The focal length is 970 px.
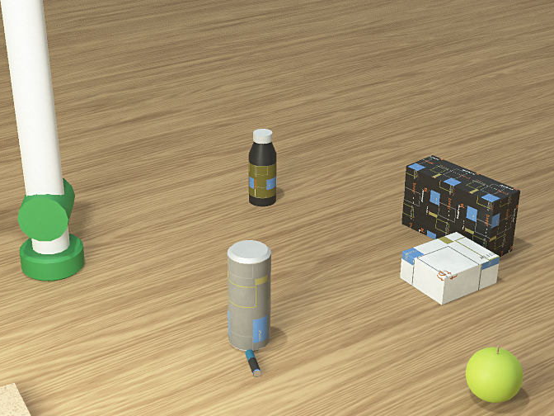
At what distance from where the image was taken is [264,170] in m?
1.54

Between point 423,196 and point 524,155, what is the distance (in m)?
0.38

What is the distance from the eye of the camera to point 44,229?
52.16 inches

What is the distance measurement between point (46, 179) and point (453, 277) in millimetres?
562

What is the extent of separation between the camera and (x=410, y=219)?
150.5 centimetres

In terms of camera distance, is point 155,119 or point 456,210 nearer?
point 456,210

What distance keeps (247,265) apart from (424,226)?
422 mm

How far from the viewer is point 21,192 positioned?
160.5cm

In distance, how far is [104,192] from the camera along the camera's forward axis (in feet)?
5.28

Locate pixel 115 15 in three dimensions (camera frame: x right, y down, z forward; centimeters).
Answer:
(-42.4, -50.4, 253.9)

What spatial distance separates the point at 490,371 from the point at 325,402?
0.19 m

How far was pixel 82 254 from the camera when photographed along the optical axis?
138.3 cm

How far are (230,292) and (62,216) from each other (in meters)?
0.28

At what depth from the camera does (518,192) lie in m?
1.41

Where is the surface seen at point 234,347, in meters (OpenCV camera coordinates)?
(-0.053, 0.174, 1.217)

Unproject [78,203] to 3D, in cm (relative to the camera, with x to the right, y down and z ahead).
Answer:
(-32.2, -0.7, 157.3)

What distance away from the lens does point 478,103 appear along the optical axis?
1991mm

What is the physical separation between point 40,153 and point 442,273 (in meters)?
0.56

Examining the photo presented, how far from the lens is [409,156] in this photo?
1.75 m
